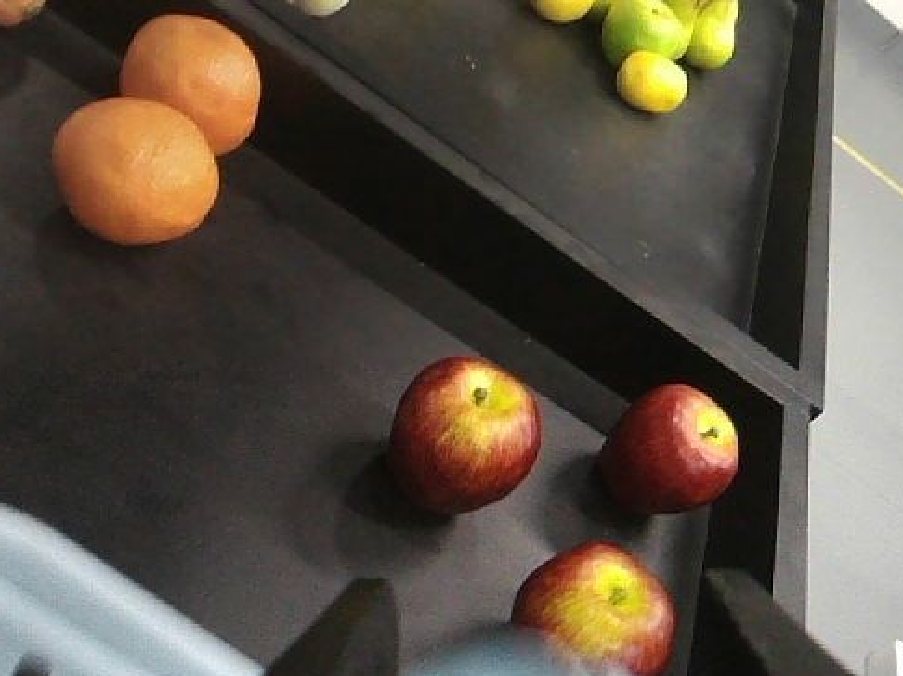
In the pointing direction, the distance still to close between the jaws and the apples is 0.310 m.
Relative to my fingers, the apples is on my left.
